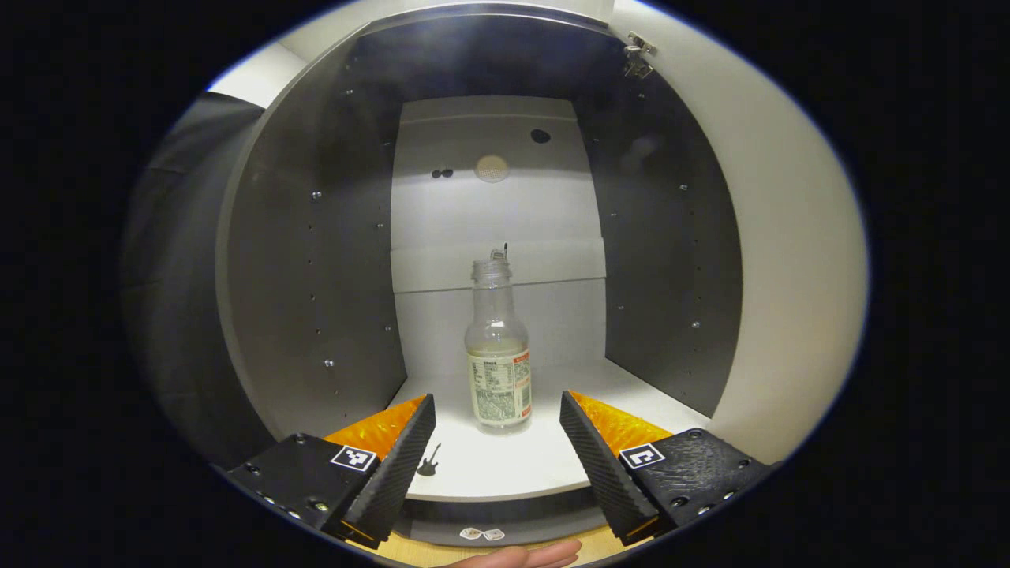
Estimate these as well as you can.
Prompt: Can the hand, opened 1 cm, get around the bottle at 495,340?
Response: Nope.

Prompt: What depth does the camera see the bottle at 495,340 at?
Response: 10 cm.

